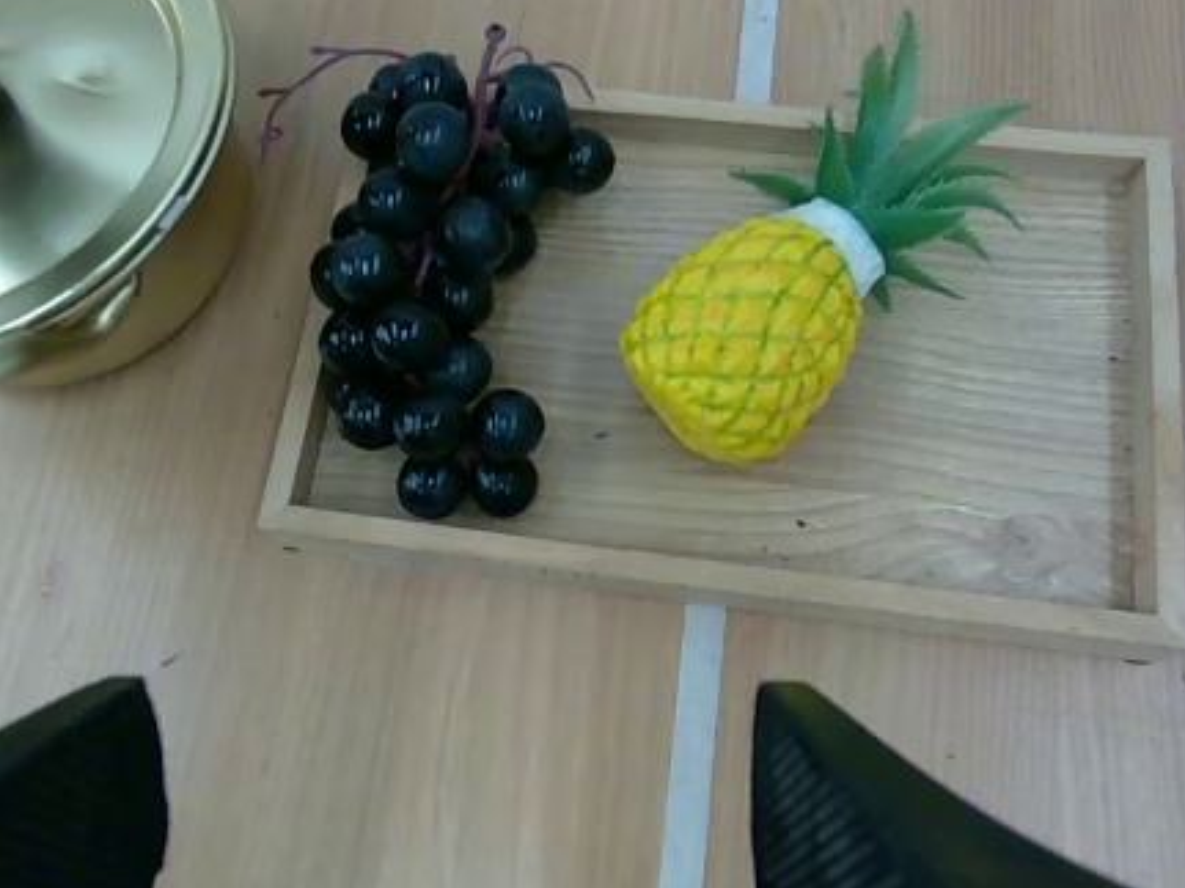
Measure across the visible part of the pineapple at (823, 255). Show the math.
Real size ≈ 12.8 cm
Endpoints: (654, 412), (984, 108)
Size in pixels = sqrt((984 - 654)^2 + (412 - 108)^2) = 449 px
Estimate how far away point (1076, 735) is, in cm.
30.0
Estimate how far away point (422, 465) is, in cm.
30.6
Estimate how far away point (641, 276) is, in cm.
34.6
